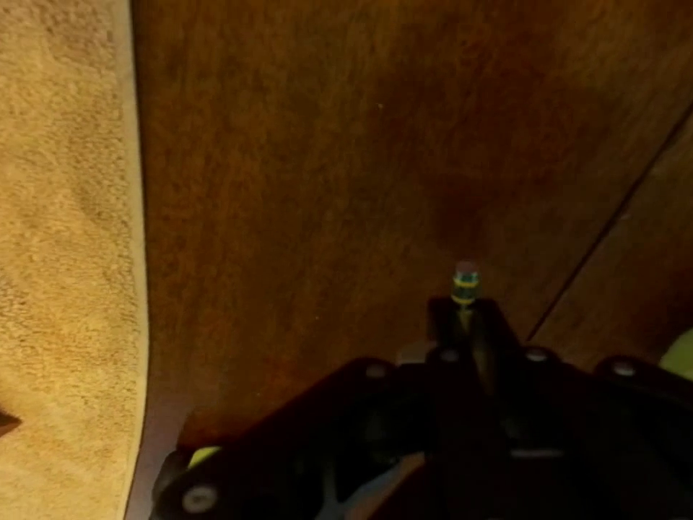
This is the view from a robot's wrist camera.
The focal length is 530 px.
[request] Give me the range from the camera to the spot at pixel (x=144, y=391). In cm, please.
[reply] Approx. 26.3cm.
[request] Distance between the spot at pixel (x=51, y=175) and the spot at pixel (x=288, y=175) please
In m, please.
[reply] Approx. 0.086m.
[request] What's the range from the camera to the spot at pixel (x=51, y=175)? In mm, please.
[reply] Approx. 195mm.
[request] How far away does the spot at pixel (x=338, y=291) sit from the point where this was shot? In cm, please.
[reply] Approx. 21.1cm.
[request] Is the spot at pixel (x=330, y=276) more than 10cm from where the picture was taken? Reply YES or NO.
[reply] YES.
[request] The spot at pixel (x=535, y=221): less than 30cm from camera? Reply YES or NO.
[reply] YES.
